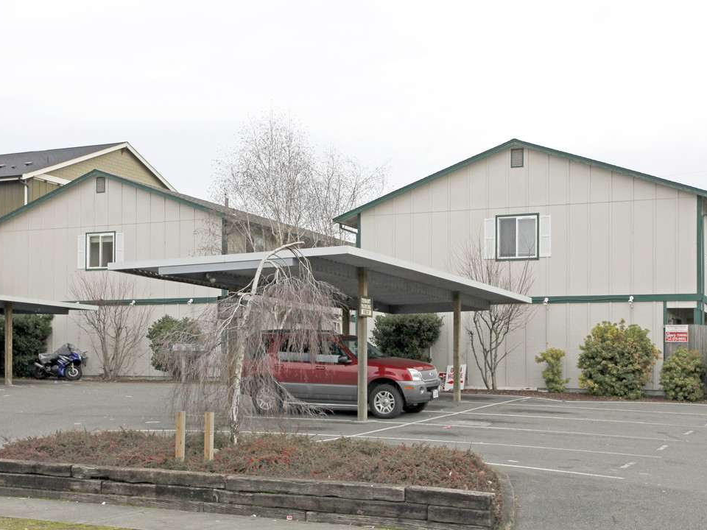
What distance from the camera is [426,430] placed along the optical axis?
14648mm

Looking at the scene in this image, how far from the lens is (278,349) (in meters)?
10.1

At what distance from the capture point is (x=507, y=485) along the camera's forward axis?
921 cm

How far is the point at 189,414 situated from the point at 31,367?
22508 millimetres

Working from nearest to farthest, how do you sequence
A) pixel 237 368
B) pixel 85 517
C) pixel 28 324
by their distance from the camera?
pixel 85 517 → pixel 237 368 → pixel 28 324

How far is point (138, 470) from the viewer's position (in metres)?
9.08

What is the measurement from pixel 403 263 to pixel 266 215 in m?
20.2

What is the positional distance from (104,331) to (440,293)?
579 inches

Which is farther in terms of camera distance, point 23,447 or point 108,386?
point 108,386

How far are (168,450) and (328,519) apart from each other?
2.61m

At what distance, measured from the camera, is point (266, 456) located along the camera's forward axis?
9.11 metres

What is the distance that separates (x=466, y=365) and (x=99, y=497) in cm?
1696

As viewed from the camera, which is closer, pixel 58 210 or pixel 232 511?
pixel 232 511

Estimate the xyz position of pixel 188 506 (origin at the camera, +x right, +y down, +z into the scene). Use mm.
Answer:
(-1714, 2512, 8730)

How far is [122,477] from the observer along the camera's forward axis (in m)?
9.12

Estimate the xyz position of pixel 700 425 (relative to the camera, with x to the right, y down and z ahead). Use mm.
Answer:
(6694, 3104, 15829)

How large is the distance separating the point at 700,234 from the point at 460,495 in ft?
56.7

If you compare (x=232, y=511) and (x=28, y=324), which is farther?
(x=28, y=324)

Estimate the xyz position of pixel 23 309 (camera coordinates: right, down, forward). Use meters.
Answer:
(-10.98, 1.48, 28.20)

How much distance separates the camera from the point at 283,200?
3527 centimetres

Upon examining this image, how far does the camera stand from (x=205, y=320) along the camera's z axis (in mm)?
10085

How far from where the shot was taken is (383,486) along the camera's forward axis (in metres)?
7.95

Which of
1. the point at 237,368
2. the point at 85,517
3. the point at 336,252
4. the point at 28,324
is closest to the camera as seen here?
the point at 85,517
